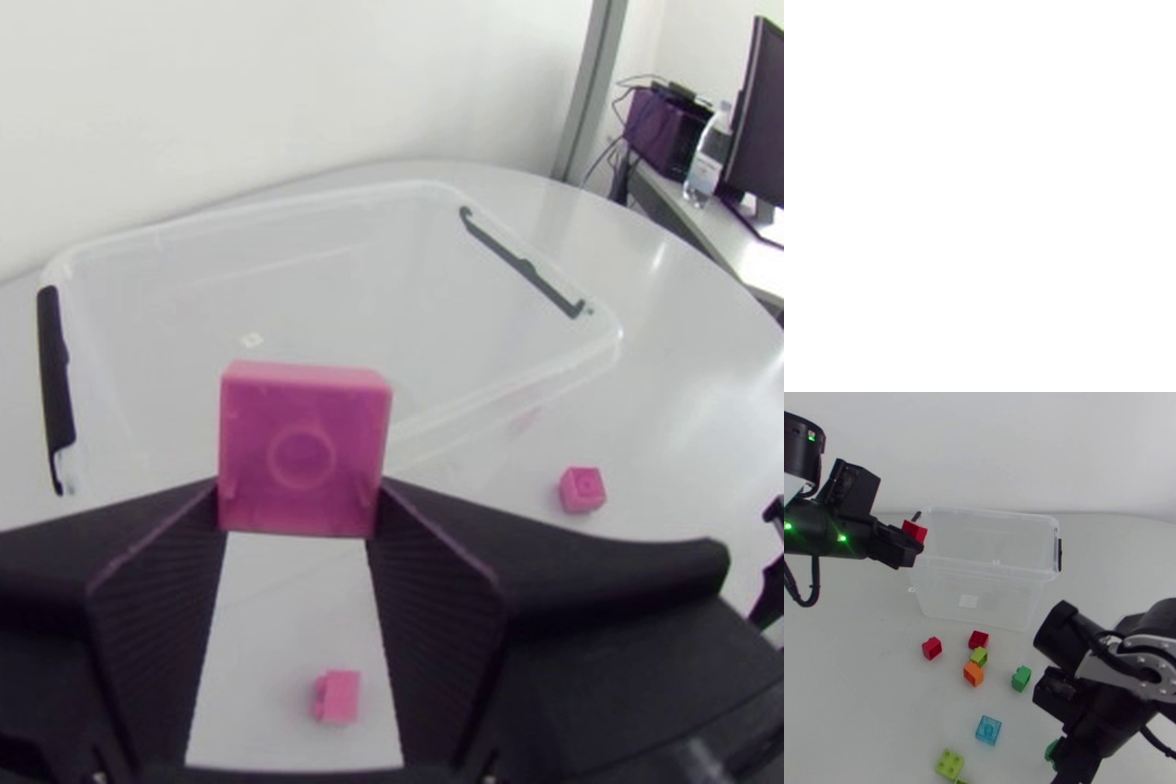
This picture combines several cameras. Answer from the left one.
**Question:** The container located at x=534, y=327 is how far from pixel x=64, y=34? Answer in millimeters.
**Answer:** 530 mm.

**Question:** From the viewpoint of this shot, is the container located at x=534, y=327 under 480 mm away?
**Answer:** Yes.

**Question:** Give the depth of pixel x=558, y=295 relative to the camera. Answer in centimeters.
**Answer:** 29.2 cm.

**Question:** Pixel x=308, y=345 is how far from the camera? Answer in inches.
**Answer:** 14.2 in.

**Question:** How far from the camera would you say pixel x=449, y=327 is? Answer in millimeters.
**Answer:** 377 mm.

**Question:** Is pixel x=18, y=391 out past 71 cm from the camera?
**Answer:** No.

